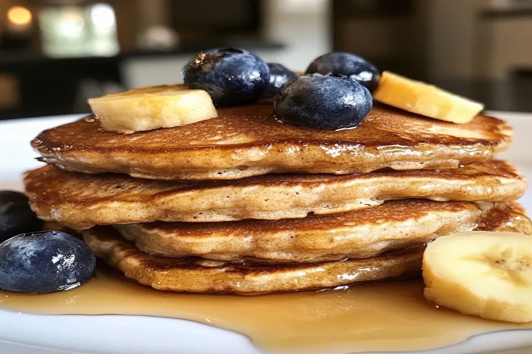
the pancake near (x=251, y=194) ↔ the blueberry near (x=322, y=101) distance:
2.1 cm
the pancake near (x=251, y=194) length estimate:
9.1 cm
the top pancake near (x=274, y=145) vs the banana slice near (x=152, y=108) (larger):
The top pancake
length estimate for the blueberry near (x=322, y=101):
1.8 cm
